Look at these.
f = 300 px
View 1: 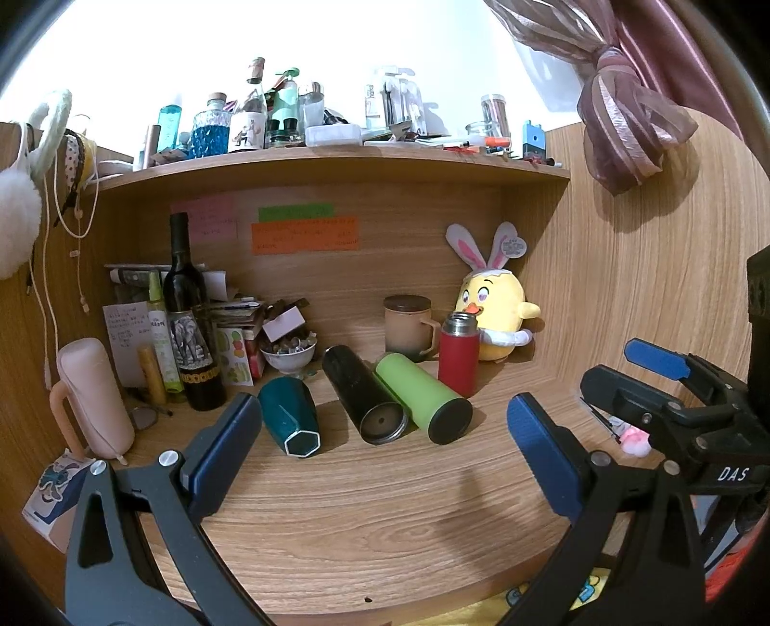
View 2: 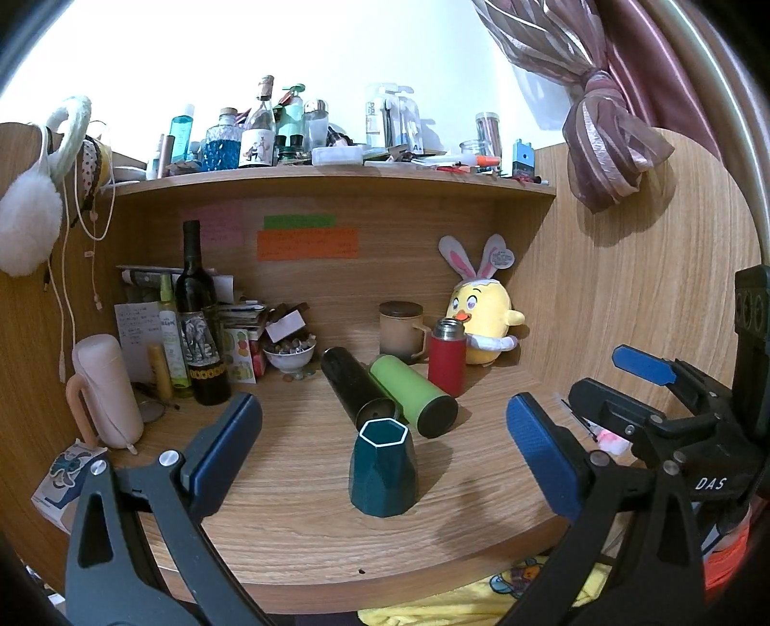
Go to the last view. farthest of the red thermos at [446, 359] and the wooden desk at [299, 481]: The red thermos
